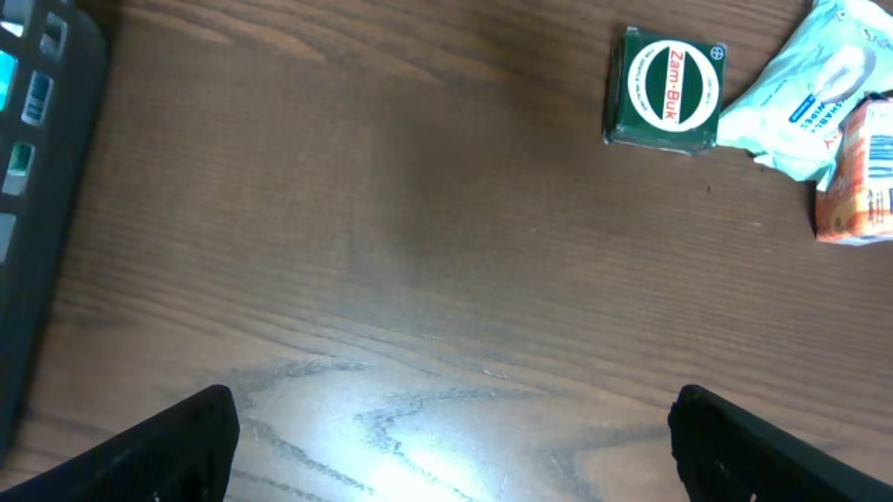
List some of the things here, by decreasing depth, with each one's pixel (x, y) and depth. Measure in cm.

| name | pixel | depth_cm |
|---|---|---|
| green Zam-Buk box | [664, 92] | 26.5 |
| light blue plastic packet | [790, 119] | 26.3 |
| orange and white box | [856, 208] | 25.5 |
| dark plastic basket | [48, 110] | 23.5 |

